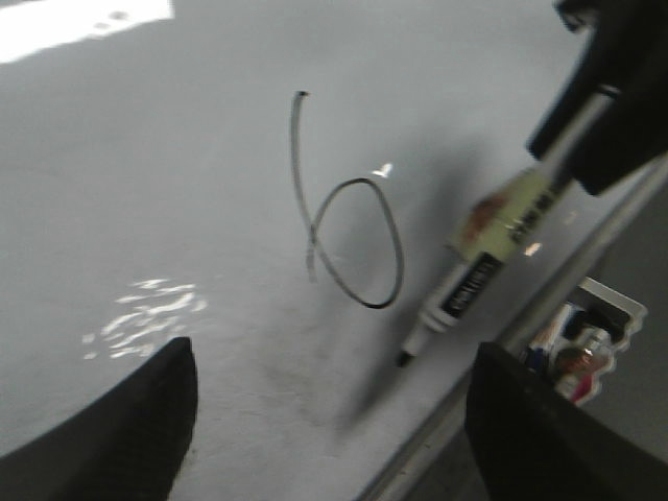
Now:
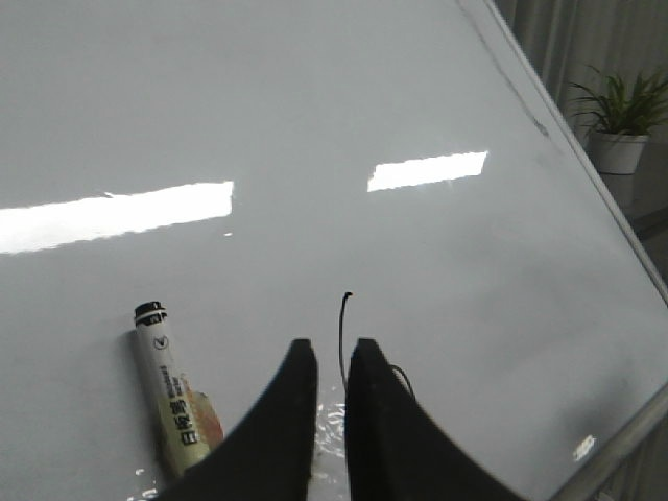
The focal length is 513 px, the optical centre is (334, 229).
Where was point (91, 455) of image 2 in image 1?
out of view
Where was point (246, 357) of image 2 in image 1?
[163, 186]
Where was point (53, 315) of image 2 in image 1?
out of view
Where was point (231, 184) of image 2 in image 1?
out of view
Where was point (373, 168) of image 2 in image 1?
out of view
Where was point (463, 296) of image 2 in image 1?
[444, 78]
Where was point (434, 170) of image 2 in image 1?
out of view
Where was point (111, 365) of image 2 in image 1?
out of view
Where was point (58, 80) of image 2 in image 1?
out of view
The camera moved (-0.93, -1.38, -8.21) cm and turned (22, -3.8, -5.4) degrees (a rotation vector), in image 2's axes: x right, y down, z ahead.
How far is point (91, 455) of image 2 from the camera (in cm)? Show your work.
Match in image 1: out of view, so can't triangulate
Depth ~ 23.6 cm
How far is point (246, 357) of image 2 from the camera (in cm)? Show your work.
Match in image 1: (163, 186)
Lens distortion: small
Without the rotation = (163, 186) rotated by (-22, 3.8, 5.4) degrees = (190, 371)
Parallax in x = 190 - 246 = -56 px
Pixels from centre = 190 - 334 = -144 px
Depth = (focal length * move right - pixels from centre * move ahead) / parallax = (513 * (-0.93) - (-144) * (-8.21)) / (-56) = (-477.09 - 1182.24) / (-56) = -1659.33 / (-56) = 29.6 cm
